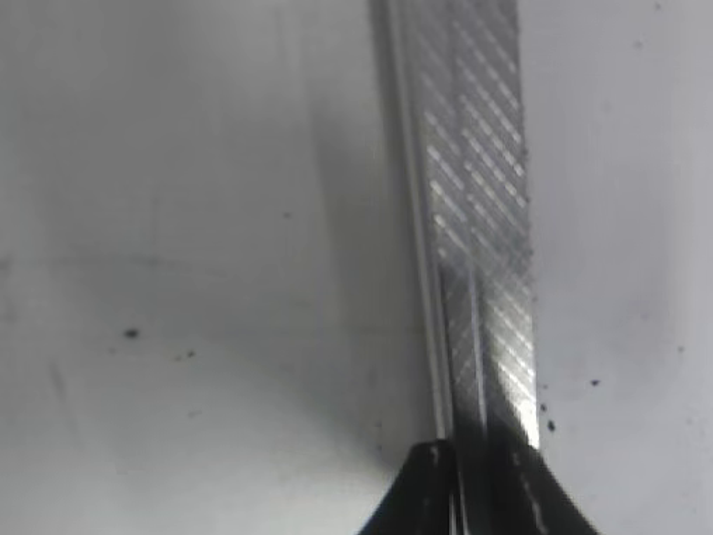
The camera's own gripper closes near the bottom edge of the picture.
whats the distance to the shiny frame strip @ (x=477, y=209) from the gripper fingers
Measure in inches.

approx. 2.1 inches

